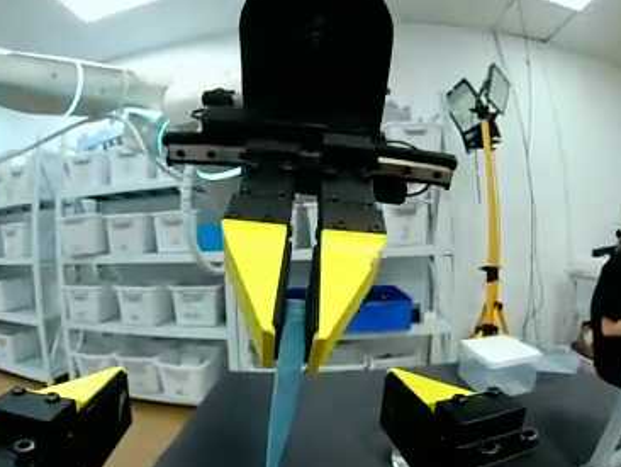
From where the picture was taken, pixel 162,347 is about 205 centimetres away.
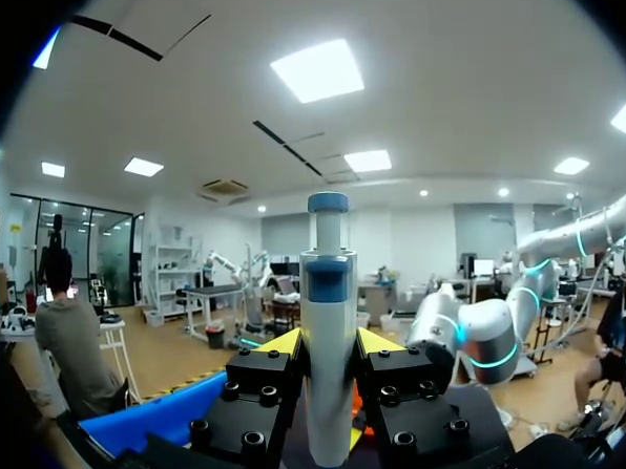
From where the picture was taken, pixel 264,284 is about 313 centimetres away.
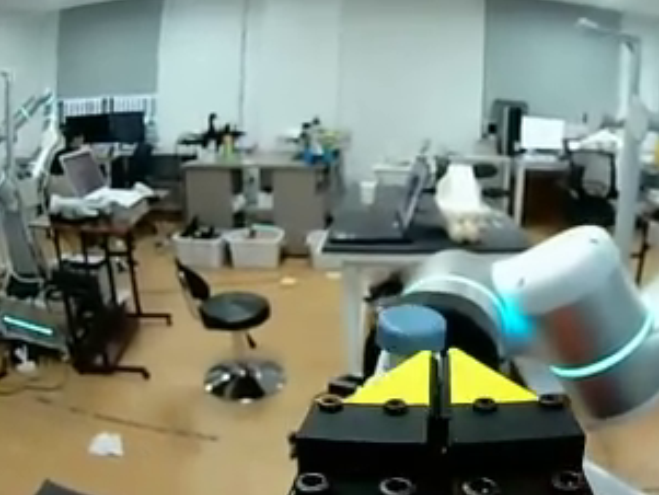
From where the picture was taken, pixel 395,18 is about 440 centimetres away.
